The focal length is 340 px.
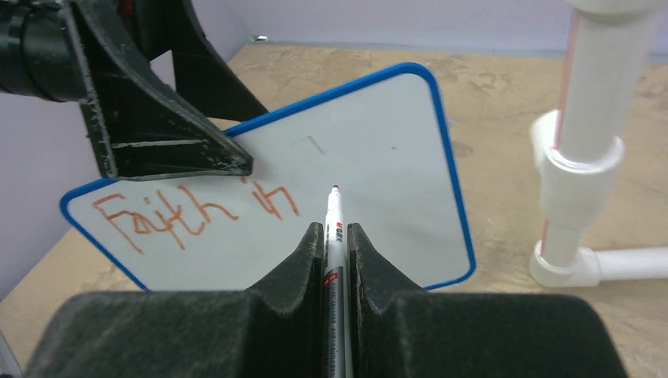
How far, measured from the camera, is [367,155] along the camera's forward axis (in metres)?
0.240

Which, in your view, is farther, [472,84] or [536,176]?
[472,84]

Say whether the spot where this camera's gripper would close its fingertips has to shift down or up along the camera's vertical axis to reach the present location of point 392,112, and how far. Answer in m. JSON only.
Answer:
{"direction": "up", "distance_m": 0.078}

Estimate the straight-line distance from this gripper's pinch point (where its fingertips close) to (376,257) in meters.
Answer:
0.031

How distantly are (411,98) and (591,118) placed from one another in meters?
0.099

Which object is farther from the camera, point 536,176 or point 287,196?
point 536,176

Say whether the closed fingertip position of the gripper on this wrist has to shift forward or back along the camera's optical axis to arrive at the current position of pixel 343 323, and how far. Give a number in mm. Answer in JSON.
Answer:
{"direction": "back", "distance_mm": 47}

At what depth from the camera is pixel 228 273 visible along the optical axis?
0.322m

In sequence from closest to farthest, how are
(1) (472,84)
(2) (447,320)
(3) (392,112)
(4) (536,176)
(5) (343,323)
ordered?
1. (2) (447,320)
2. (5) (343,323)
3. (3) (392,112)
4. (4) (536,176)
5. (1) (472,84)

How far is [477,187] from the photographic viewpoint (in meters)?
0.388

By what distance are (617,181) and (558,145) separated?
0.241 m

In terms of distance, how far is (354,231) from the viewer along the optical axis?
0.462 ft

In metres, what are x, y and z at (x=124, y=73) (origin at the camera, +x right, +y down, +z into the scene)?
(-0.111, -0.062, 0.175)

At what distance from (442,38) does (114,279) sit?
0.642 meters

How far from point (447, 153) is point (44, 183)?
0.682 m

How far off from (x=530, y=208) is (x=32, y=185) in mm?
753

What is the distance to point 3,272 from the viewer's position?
57.4cm

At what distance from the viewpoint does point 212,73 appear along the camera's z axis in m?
0.263

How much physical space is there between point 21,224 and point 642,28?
79.7cm

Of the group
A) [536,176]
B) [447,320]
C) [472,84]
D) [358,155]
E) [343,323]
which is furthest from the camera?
[472,84]

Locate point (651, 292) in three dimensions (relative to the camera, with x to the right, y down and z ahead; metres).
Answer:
(0.255, 0.081, 0.277)

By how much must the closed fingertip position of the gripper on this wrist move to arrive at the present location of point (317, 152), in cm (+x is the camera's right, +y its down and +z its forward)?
(-1.4, -5.5, 9.4)

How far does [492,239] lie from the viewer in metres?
0.348

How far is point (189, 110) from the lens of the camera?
0.195 meters

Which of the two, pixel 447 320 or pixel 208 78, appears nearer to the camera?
pixel 447 320

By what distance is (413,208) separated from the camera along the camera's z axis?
0.261m

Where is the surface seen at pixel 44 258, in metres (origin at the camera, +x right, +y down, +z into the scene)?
(-0.526, 0.116, 0.600)
